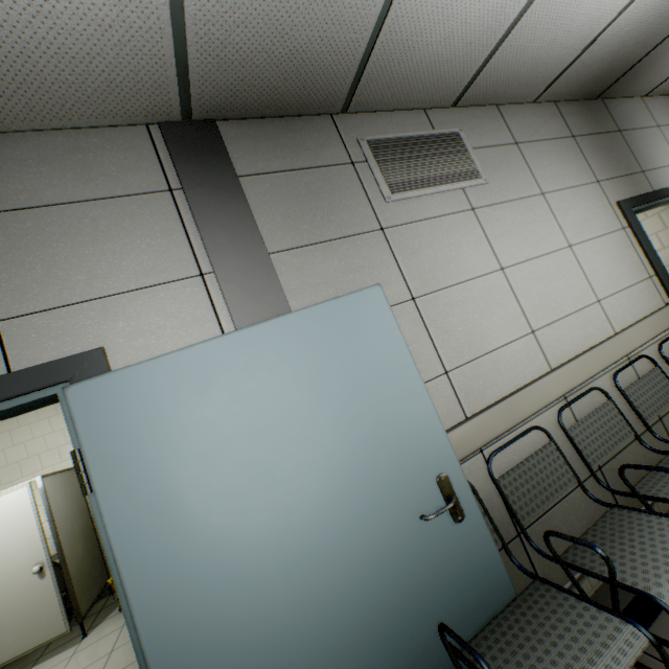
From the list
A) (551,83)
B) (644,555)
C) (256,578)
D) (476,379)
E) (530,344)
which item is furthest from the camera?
(551,83)

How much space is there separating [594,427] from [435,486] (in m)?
1.35

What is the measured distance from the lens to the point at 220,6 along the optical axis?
139 cm

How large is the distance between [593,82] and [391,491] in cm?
404

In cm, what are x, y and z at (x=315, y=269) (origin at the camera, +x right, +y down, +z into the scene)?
(-11, -37, 189)

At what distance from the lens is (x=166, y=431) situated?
4.41ft

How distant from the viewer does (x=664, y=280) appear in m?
2.98

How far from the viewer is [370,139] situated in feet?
7.41

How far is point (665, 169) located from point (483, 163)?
2.59m

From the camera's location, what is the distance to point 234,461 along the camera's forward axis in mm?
1380

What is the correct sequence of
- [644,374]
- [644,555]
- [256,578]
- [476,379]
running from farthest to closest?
[644,374]
[476,379]
[644,555]
[256,578]

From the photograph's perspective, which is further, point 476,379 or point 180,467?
point 476,379

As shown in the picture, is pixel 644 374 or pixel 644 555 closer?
pixel 644 555

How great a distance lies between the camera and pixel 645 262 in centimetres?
299

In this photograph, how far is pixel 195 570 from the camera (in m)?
1.26

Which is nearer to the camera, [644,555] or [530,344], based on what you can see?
[644,555]

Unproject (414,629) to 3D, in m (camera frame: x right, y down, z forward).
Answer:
(0.34, 1.24, 1.40)

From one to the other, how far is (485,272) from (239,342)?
1.75 m

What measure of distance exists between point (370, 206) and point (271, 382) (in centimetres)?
132

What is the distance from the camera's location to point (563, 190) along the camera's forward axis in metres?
2.87

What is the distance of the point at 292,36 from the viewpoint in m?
1.62

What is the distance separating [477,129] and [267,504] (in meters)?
3.05

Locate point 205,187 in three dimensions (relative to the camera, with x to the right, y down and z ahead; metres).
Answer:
(-0.68, -0.78, 1.77)
